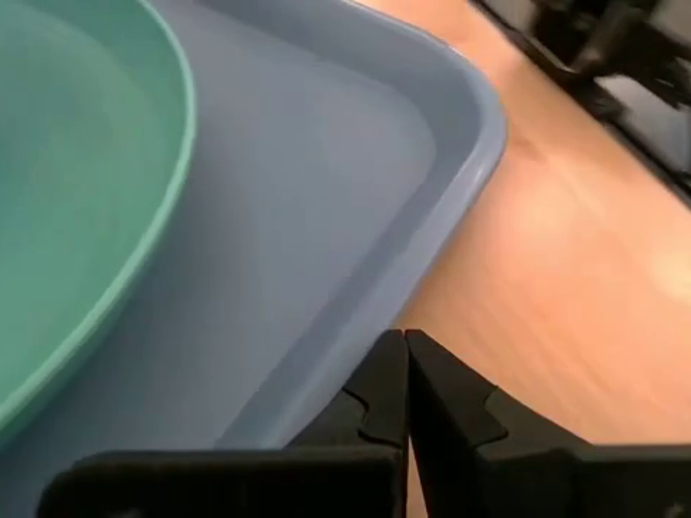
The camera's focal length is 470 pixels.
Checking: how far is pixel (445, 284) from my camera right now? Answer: 15.0 cm
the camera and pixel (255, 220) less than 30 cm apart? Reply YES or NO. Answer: YES
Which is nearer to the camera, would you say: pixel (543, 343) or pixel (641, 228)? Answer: pixel (543, 343)
